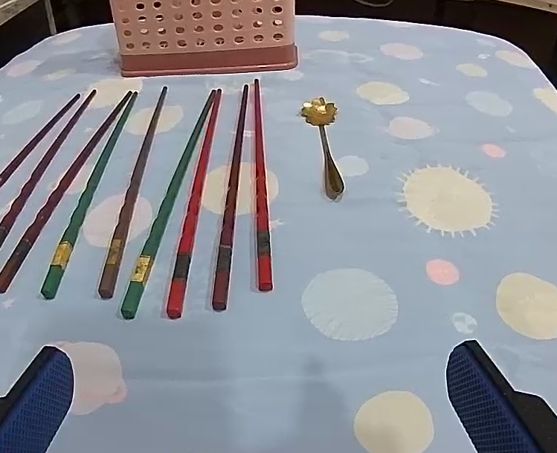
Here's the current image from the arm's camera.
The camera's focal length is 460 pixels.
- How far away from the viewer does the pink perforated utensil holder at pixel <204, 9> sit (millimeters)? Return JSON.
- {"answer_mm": 399}
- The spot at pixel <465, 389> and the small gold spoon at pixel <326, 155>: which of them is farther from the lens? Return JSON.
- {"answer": "small gold spoon at pixel <326, 155>"}
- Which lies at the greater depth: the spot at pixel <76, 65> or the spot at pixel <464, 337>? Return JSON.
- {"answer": "spot at pixel <76, 65>"}
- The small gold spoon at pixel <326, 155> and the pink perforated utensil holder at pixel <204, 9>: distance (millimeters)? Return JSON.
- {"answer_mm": 199}
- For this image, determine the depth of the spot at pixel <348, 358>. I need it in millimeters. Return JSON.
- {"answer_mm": 213}
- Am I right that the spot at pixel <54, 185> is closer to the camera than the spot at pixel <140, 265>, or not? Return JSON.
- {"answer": false}
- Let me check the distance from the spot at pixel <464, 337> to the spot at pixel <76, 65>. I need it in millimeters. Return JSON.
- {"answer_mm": 488}
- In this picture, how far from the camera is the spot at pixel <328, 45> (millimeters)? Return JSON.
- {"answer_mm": 489}
